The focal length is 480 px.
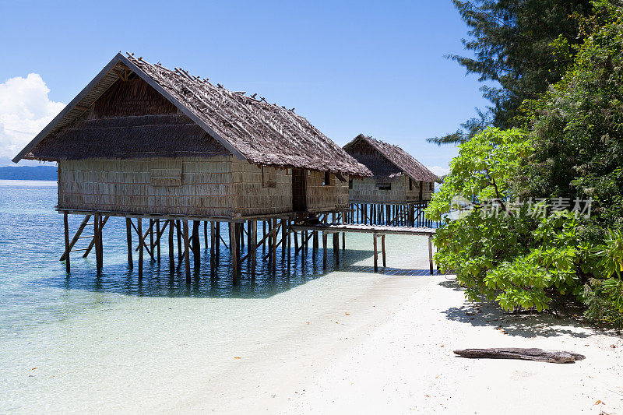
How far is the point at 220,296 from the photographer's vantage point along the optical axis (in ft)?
44.1

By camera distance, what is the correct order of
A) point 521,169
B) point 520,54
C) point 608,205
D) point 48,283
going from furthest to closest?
point 520,54, point 48,283, point 521,169, point 608,205

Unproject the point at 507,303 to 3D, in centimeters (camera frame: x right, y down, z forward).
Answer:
(327, 160, 810)

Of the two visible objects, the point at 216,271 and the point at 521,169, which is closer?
the point at 521,169

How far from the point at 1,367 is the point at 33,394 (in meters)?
1.63

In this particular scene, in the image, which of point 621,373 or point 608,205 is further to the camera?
point 608,205

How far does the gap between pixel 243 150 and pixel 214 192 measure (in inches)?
78.0

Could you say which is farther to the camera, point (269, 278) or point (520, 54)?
point (520, 54)

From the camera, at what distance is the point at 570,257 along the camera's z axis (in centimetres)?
778

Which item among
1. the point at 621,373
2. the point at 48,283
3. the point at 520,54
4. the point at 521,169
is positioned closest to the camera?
the point at 621,373

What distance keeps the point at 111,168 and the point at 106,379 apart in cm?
987

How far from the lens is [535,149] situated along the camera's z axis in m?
9.47

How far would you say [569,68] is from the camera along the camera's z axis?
14.6 m

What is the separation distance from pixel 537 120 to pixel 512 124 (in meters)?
12.1

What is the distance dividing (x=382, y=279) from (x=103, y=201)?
31.4ft

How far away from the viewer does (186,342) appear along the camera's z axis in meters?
9.23

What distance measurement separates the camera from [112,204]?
16.1m

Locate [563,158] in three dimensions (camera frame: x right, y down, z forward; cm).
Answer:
(472, -92, 908)

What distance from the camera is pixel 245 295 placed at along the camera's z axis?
1341 centimetres

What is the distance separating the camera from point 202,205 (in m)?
14.6

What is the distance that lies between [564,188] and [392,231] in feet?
24.4

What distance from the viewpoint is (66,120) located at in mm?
16203

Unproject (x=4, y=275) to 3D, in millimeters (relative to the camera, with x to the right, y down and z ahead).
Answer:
(-11042, 2435, 17422)
